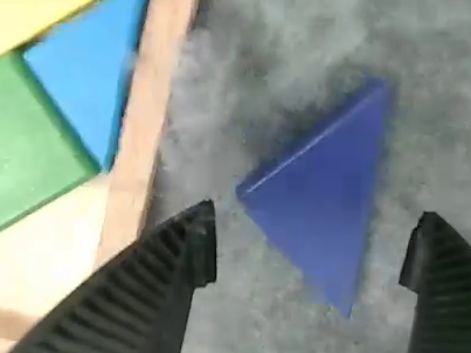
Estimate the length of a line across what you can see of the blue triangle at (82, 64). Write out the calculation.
True span ≈ 2.4 cm
Opposite edges: (25, 52), (130, 74)
Span in pixels = √((130 − 25)² + (74 − 52)²) = 107 px
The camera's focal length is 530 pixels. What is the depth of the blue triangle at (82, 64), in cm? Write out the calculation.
Depth = focal length × true span ÷ span in pixels = 530 × 2.4 ÷ 107 = 11.9 cm
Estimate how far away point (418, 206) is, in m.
0.144
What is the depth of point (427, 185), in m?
0.142
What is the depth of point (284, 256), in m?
0.147
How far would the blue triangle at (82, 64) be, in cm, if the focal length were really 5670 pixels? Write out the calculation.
Depth = focal length × true span ÷ span in pixels = 5670 × 2.4 ÷ 107 = 127.2 cm
